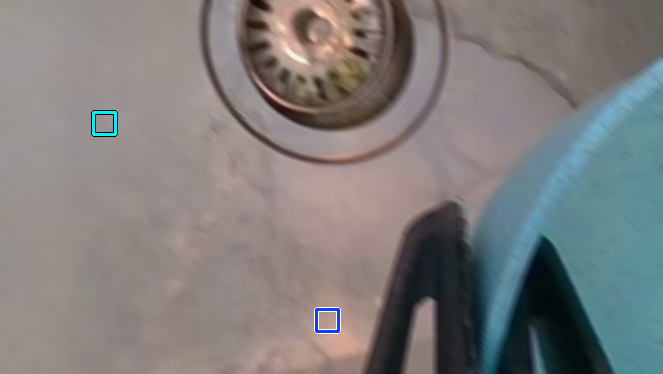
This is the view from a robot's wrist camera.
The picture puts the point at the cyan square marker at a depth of 378 millimetres.
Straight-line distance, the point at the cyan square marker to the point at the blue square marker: 138 millimetres.
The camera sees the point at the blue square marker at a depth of 395 millimetres.
